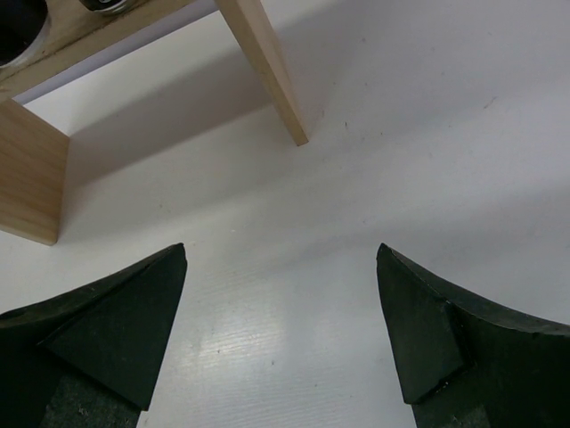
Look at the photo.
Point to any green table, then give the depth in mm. I don't see any green table in this image.
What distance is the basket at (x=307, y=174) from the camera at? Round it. This photo doesn't show any basket.
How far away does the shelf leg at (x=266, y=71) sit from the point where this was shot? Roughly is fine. The range from the camera to the shelf leg at (x=266, y=71) is 316 mm.
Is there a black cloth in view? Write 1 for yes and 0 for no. 0
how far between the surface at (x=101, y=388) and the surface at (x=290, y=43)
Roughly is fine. Going straight from the surface at (x=101, y=388) to the surface at (x=290, y=43) covers 492 mm.
